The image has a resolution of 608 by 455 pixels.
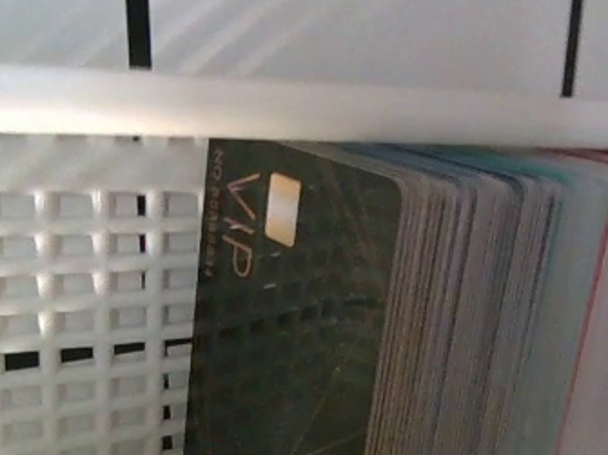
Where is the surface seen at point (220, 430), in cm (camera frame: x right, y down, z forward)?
(-1.6, 3.9, 14.0)

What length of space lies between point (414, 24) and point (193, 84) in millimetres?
68

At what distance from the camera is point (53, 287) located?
137 millimetres

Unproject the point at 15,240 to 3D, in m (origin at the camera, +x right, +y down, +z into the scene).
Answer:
(-0.051, 0.002, 0.133)

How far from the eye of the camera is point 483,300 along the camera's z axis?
4.14 inches

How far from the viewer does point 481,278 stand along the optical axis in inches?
4.09

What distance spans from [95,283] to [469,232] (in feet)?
0.243

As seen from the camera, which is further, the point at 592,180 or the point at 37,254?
the point at 37,254

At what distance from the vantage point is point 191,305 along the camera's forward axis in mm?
148

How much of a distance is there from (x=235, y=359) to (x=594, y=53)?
0.112 metres

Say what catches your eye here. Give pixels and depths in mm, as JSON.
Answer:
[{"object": "credit cards", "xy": [590, 385], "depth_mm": 118}, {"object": "white tray", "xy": [9, 310], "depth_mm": 136}]

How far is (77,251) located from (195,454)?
0.049 metres

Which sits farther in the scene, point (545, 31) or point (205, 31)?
point (545, 31)

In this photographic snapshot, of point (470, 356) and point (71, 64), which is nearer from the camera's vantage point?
point (470, 356)

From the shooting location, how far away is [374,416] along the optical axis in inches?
4.08

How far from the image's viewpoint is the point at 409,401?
0.344 feet

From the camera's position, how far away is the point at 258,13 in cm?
13.9

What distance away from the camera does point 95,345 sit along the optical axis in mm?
143
